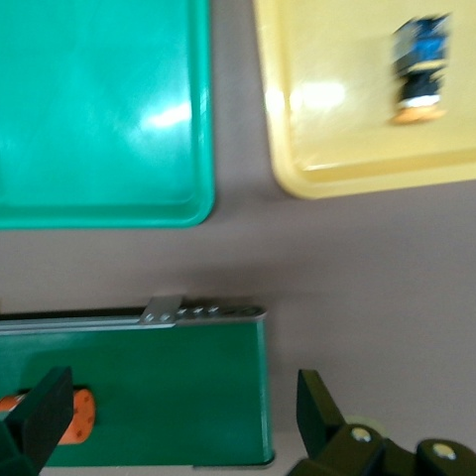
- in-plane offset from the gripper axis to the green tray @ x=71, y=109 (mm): left: 126, up: 162
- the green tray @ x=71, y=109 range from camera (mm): 374
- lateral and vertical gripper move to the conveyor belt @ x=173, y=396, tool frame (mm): left: 26, down: 110
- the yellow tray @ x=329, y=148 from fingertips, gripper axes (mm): right: 122, up: 122, forward: 212
